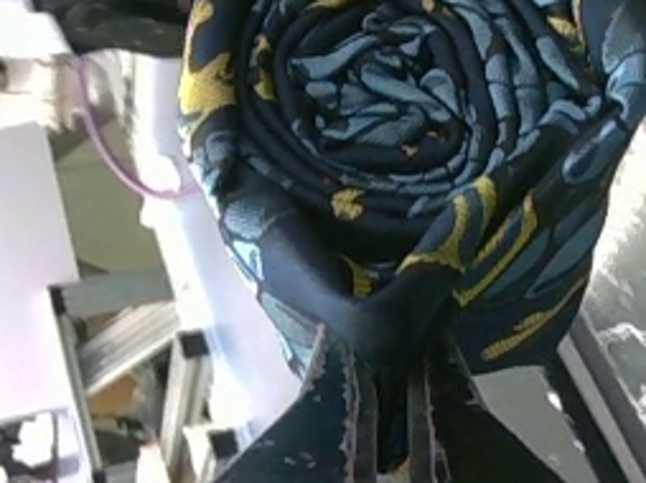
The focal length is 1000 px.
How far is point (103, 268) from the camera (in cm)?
260.4
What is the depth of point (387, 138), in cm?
13.6
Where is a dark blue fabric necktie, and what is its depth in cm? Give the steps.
Location: (423, 62)
Endpoints: (187, 44), (605, 196)
Apparent size = √((605 - 187)² + (196 - 44)²) = 445 px
Physical size ≈ 6.2 cm
Distance from the camera = focal length · physical size / apparent size = 1000 · 6.2 / 445 = 13.9 cm
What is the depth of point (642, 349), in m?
0.36
